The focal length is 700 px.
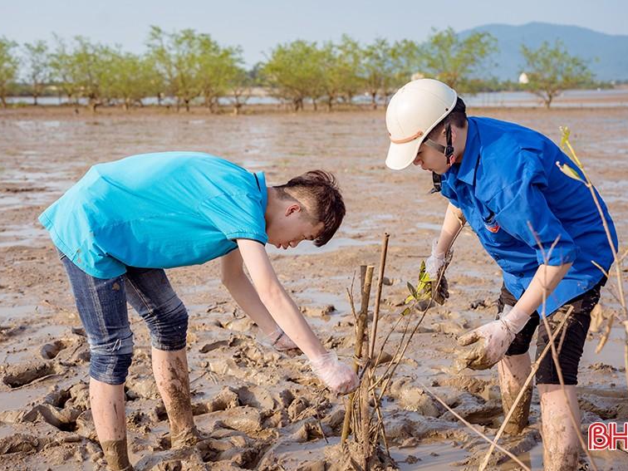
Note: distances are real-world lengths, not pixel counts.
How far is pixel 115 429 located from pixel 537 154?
199 centimetres

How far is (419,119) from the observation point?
267 centimetres

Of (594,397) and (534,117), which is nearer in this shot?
(594,397)

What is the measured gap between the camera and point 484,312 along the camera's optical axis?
16.6 feet

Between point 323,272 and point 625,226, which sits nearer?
point 323,272

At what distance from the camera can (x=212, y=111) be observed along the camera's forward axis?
1426 inches

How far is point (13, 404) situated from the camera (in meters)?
3.68

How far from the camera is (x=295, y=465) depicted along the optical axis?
3.15 m

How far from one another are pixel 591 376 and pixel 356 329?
6.34ft

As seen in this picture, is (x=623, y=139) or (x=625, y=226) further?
(x=623, y=139)

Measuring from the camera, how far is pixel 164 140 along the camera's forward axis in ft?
61.5

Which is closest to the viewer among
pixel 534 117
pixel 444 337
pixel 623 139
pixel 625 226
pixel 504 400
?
pixel 504 400

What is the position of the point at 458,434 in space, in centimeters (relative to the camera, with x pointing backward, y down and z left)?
(-344, 97, -71)

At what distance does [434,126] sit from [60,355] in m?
2.82

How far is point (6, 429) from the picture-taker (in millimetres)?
3405

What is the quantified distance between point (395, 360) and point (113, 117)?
29952mm

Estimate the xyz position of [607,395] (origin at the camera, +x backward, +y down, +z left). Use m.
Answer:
(-3.84, 0.88, -1.61)

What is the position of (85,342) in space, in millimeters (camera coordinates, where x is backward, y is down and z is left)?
(-4467, 678, 1448)

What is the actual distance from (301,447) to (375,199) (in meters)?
6.41

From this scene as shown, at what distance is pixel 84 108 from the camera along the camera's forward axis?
130ft

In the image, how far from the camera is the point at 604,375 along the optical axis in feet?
13.4

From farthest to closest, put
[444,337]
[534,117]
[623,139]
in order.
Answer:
[534,117] → [623,139] → [444,337]

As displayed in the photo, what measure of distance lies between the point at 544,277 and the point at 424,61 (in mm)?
41770
